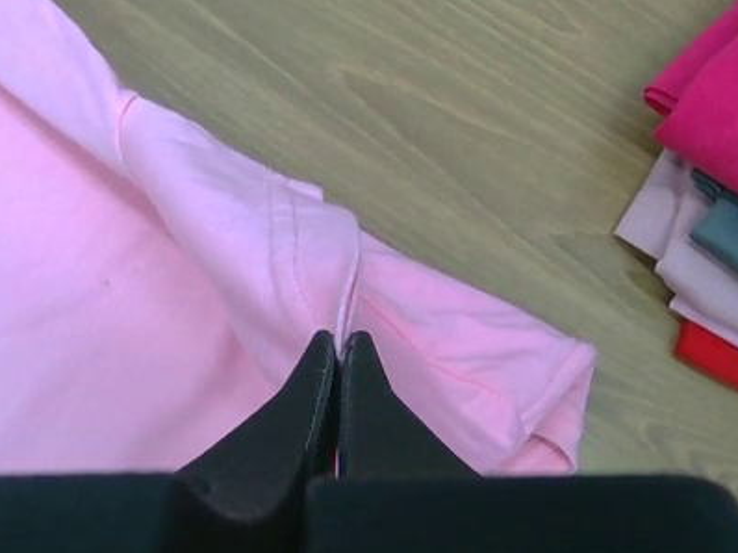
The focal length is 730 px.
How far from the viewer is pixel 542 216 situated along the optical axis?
36.0 cm

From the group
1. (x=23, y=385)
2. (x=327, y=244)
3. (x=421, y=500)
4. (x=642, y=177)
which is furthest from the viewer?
(x=642, y=177)

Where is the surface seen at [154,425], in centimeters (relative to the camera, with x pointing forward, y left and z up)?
(32.1, 9.4, -6.5)

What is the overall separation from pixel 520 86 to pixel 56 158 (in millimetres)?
232

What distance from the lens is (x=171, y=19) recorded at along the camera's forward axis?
1.205 feet

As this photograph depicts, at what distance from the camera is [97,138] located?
301 mm

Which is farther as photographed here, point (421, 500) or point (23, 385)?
point (23, 385)

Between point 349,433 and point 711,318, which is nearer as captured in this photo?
point 349,433

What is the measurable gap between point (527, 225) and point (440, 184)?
0.05m

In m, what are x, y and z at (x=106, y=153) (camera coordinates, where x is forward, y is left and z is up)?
(0.300, 0.109, 0.051)

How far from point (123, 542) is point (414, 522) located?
13mm

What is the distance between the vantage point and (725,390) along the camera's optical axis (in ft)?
1.14

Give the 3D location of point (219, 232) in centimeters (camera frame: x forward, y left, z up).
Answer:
(24.4, 5.0, 1.5)

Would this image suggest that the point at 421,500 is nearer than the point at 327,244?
Yes

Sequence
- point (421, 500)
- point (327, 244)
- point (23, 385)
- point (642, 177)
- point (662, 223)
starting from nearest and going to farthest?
1. point (421, 500)
2. point (327, 244)
3. point (23, 385)
4. point (662, 223)
5. point (642, 177)

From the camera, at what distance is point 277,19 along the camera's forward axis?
37.2 centimetres

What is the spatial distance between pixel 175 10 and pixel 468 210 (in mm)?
182

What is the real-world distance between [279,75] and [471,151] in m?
0.10

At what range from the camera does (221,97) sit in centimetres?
36.0

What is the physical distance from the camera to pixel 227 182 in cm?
25.8

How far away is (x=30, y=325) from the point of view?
325 mm

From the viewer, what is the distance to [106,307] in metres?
0.33

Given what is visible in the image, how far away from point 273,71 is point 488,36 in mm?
115
